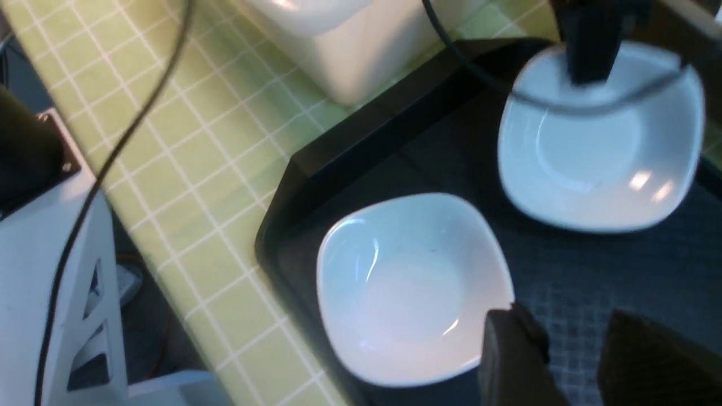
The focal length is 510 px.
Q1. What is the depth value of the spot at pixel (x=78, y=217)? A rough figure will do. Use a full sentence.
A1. From the lens, the spot at pixel (x=78, y=217) is about 44 centimetres away.

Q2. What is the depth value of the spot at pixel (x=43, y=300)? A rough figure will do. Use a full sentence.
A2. From the lens, the spot at pixel (x=43, y=300) is about 43 centimetres away.

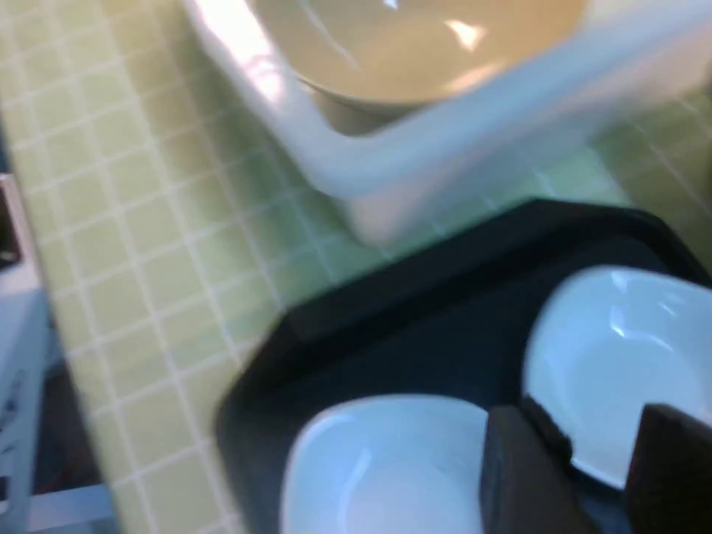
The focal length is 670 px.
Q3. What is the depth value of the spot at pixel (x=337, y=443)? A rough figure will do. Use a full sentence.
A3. From the lens, the spot at pixel (x=337, y=443) is about 37 centimetres away.

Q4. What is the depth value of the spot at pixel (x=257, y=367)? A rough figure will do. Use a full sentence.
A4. From the lens, the spot at pixel (x=257, y=367) is about 40 centimetres away.

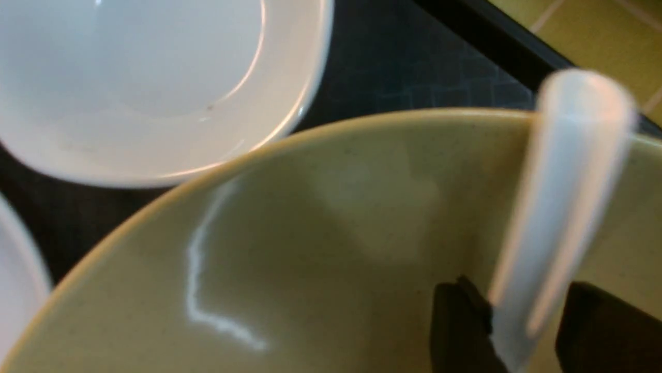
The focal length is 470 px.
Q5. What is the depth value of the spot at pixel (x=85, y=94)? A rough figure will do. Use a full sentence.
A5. From the lens, the spot at pixel (x=85, y=94) is about 19 centimetres away.

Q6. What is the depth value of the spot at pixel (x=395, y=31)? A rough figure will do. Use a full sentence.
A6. From the lens, the spot at pixel (x=395, y=31) is about 17 centimetres away.

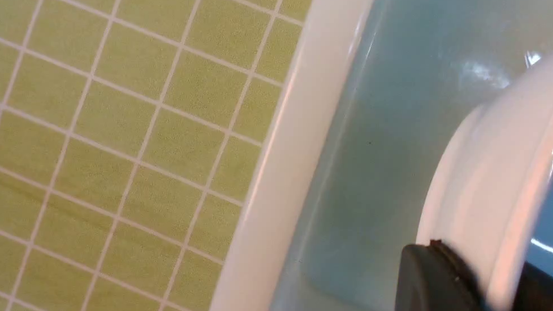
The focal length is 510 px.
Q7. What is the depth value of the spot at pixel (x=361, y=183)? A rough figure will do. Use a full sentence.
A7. From the lens, the spot at pixel (x=361, y=183) is about 31 centimetres away.

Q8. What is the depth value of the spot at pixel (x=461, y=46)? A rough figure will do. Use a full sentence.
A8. From the lens, the spot at pixel (x=461, y=46) is about 31 centimetres away.

